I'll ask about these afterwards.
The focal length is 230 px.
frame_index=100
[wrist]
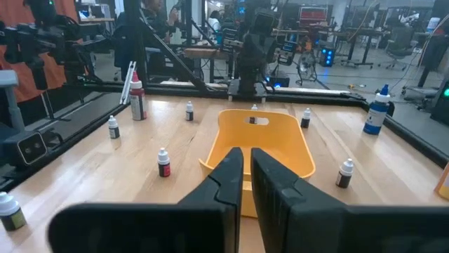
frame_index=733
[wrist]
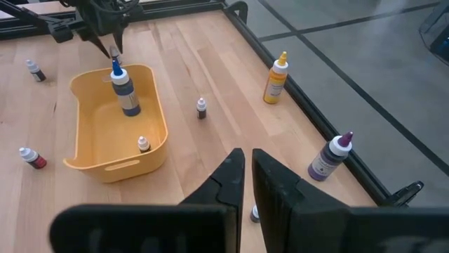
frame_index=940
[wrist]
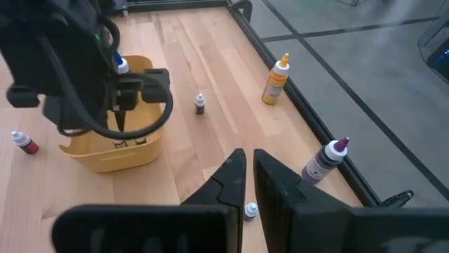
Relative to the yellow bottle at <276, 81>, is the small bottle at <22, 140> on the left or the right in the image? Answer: left
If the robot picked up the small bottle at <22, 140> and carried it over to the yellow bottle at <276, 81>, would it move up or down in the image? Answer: up
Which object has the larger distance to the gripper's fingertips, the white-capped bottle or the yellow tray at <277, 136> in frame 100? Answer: the white-capped bottle
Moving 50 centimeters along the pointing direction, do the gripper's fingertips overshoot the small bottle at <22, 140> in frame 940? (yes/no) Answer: yes
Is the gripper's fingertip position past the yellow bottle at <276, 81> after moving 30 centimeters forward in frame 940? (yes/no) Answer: no
